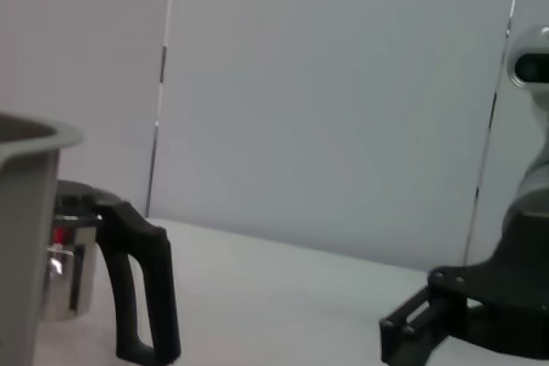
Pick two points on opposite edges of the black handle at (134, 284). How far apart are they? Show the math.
Actual size: about 4.0 cm
Edge pixels: (113, 288), (172, 278)
Size in the image = sqrt((172 - 113)^2 + (288 - 278)^2) = 60 px
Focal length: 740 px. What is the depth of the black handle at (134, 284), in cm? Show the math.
Distance from the camera = focal length * actual size / size in the image = 740 * 4.0 / 60 = 49.3 cm
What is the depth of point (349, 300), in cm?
72.0
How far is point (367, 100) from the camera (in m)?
0.848
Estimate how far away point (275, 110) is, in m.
0.863
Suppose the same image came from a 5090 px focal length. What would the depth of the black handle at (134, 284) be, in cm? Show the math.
Distance from the camera = focal length * actual size / size in the image = 5090 * 4.0 / 60 = 339.3 cm
